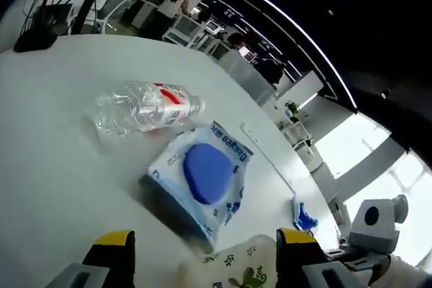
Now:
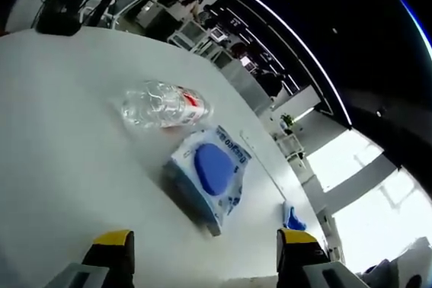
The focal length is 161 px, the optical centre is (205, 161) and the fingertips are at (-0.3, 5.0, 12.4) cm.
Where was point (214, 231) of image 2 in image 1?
[206, 249]
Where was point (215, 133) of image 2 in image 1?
[209, 130]
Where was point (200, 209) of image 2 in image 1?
[188, 225]
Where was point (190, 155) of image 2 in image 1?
[177, 160]
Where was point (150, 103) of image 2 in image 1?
[129, 107]
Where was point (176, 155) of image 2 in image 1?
[157, 164]
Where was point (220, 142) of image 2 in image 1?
[216, 140]
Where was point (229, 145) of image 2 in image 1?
[227, 142]
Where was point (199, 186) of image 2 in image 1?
[188, 197]
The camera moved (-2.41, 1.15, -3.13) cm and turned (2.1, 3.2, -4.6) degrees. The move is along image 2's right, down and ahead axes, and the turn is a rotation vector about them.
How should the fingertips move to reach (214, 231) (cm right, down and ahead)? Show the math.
Same point in image 1: (206, 249)
Lens distortion: large, but it has little effect on this depth
Without the rotation = (206, 249) rotated by (-2.1, -3.2, 4.6) degrees = (189, 256)
Disparity in x = 189 - 214 = -25 px
Pixels from centre = 189 - 205 = -16 px
Depth = (focal length * move right - pixels from centre * move ahead) / disparity = (161 * (-2.41) - (-16) * (-3.13)) / (-25) = (-388.01 - 50.08) / (-25) = -438.09 / (-25) = 17.5 cm
Right of the camera ≈ 1.0 cm
Down from the camera ≈ 8.1 cm
Offset = (right, down, depth) - fingertips = (1.0, 8.1, 17.5) - (-0.3, 5.0, 12.4) = (1.3, 3.1, 5.1) cm
Between the fingers? no
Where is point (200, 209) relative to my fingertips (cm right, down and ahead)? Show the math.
Same point in image 1: (188, 225)
Lens distortion: small
Without the rotation = (188, 225) rotated by (-2.1, -3.2, 4.6) degrees = (173, 231)
Disparity in x = 173 - 200 = -27 px
Pixels from centre = 173 - 205 = -32 px
Depth = (focal length * move right - pixels from centre * move ahead) / disparity = (161 * (-2.41) - (-32) * (-3.13)) / (-27) = (-388.01 - 100.16) / (-27) = -488.17 / (-27) = 18.1 cm
Right of the camera = (x - centre x) * depth / focal length = (200 - 205) * 18.1 / 161 = -0.6 cm
Down from the camera = (y - centre y) * depth / focal length = (209 - 161) * 18.1 / 161 = 5.4 cm
Offset = (right, down, depth) - fingertips = (-0.6, 5.4, 18.1) - (-0.3, 5.0, 12.4) = (-0.3, 0.4, 5.7) cm
Between the fingers? no
